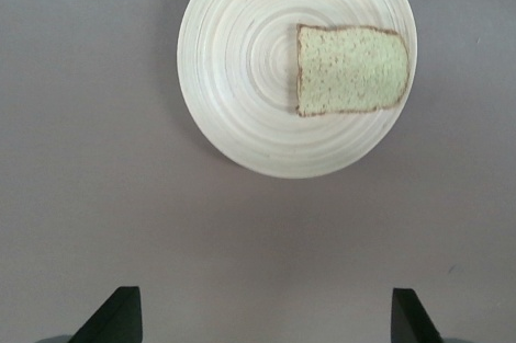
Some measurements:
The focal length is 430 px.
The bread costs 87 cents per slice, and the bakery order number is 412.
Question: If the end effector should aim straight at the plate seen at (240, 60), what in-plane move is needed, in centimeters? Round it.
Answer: Left 6 centimetres, then up 14 centimetres.

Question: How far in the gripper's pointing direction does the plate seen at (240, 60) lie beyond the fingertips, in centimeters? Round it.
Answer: 38 centimetres.

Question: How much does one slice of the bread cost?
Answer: 87 cents

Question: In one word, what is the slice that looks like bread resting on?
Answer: Plate

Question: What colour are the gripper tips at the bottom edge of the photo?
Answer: The gripper tips are black.

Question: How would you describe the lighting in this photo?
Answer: The lighting is soft and a little dim, with faint shadows.

